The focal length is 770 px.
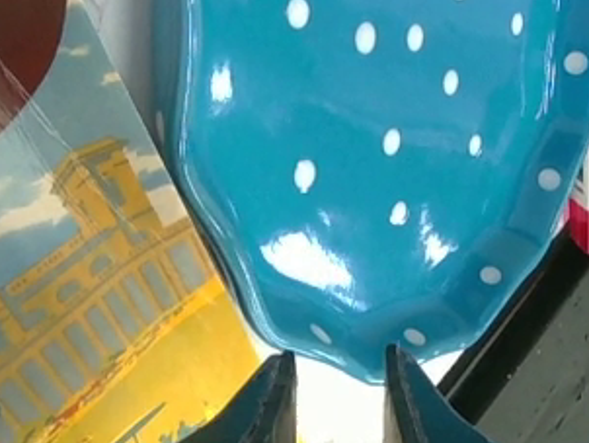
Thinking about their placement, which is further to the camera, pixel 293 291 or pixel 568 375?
pixel 568 375

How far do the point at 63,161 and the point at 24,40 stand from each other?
22 millimetres

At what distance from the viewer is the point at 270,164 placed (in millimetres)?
198

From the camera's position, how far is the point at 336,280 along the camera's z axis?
0.740 ft

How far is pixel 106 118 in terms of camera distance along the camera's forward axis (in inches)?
5.62

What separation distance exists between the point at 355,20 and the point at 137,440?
122 millimetres

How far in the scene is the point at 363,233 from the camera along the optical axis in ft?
0.756

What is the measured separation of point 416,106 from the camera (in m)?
0.236

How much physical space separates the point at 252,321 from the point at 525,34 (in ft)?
0.509

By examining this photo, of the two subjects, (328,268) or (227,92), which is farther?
(328,268)

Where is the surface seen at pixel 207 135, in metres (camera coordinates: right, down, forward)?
(-0.020, -0.020, 0.182)

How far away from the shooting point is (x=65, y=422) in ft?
0.500

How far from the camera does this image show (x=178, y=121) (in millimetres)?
170

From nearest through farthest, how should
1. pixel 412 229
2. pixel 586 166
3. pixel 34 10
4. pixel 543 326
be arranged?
pixel 34 10
pixel 412 229
pixel 586 166
pixel 543 326

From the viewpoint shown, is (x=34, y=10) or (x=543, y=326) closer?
(x=34, y=10)

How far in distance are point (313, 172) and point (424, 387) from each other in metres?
0.102

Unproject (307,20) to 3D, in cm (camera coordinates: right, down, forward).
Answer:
(0.4, -5.1, 19.7)

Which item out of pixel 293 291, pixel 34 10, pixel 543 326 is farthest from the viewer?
pixel 543 326

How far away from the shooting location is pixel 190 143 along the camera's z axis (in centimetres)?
17.3

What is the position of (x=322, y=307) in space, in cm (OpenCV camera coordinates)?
(0.8, 2.5, 21.9)

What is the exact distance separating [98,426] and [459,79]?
0.158m

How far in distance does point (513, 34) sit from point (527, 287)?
129 mm

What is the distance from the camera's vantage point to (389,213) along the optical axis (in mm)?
237
